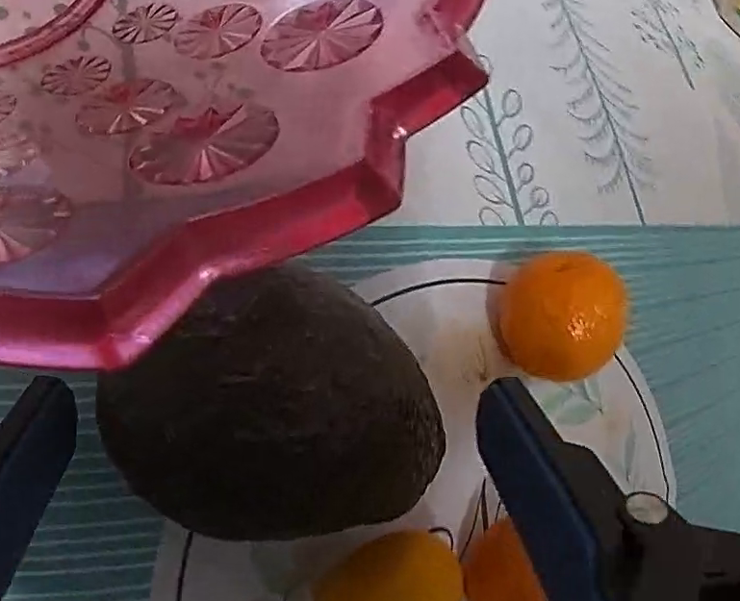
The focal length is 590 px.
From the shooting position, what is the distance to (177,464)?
9.3 centimetres

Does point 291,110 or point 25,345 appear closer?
point 25,345

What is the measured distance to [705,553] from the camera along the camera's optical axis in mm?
71

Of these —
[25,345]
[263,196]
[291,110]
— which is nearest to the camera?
[25,345]

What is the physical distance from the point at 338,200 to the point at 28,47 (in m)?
0.111

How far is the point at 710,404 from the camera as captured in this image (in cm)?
24.6

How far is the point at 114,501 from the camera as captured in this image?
12.3 cm

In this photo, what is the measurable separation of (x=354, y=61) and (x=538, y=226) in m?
0.117

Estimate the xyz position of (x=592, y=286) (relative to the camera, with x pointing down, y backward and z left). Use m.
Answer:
(-0.003, -0.163, -0.065)

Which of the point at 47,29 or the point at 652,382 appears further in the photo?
the point at 652,382

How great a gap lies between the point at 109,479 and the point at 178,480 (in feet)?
0.137

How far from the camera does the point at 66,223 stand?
83 mm

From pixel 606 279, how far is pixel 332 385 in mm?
103

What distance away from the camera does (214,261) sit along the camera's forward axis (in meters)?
0.077

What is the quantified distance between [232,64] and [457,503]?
0.442ft

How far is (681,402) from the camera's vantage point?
233 millimetres

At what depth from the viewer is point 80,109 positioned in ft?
0.386

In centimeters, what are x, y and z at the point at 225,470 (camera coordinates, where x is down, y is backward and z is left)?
(2.9, -9.4, 2.3)

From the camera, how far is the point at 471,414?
17.6 cm

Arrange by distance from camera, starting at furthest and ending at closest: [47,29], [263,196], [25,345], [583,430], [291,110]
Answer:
[583,430], [47,29], [291,110], [263,196], [25,345]

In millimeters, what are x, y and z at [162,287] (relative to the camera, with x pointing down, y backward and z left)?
(-1, -72, 26)

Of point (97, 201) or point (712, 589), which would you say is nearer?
point (712, 589)

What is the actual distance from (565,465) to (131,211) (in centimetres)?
8.1
